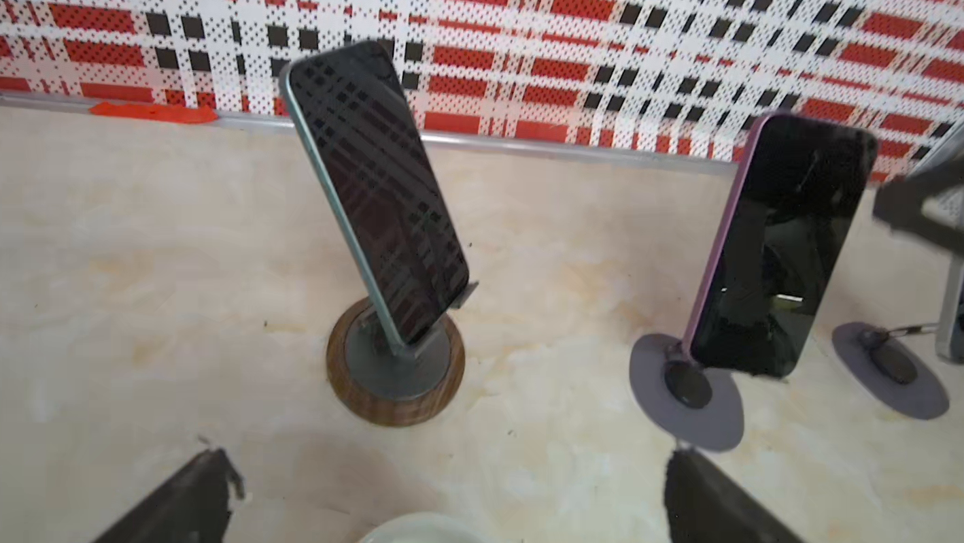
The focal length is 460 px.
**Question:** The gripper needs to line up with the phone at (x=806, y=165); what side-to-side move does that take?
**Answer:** Right 20 cm.

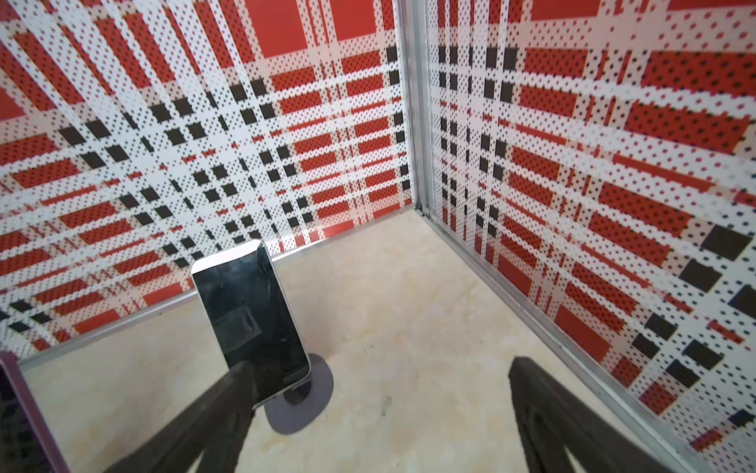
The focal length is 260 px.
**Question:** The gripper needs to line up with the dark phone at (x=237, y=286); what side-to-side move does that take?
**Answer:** Left 15 cm.

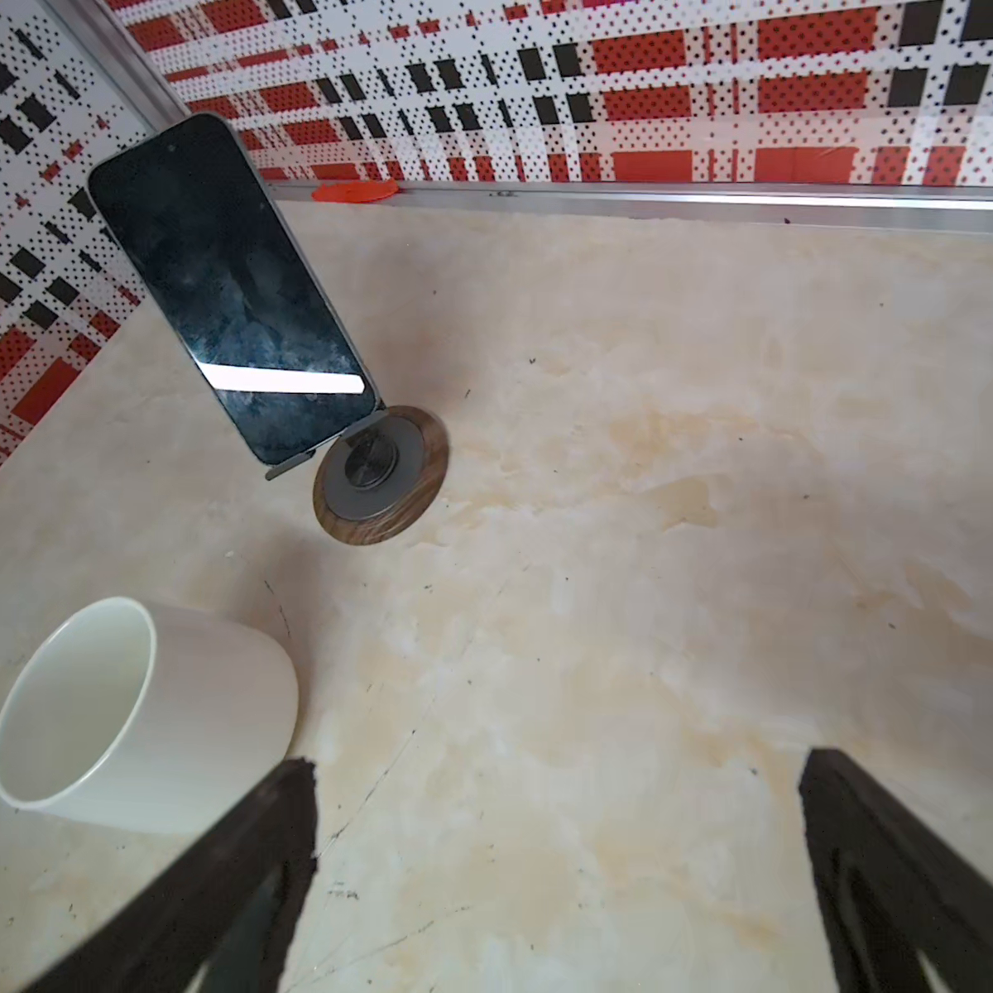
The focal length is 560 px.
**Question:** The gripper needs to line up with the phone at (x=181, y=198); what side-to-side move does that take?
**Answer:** Left 18 cm.

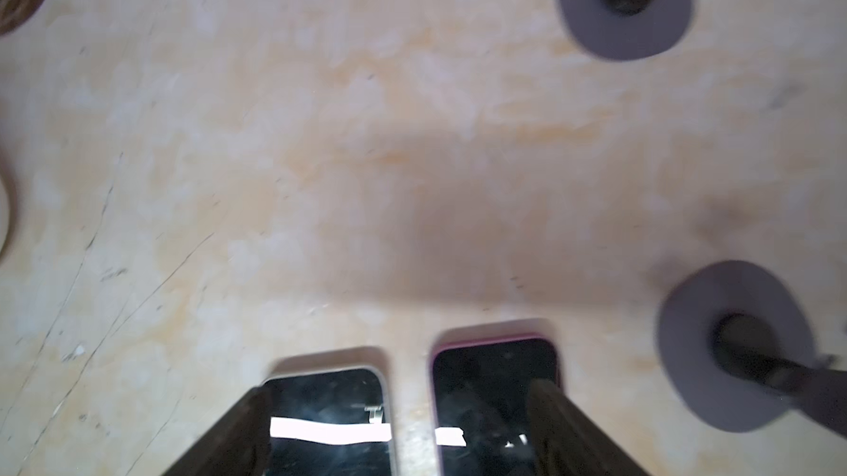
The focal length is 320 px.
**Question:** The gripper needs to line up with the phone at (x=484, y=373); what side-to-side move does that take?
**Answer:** Right 5 cm.

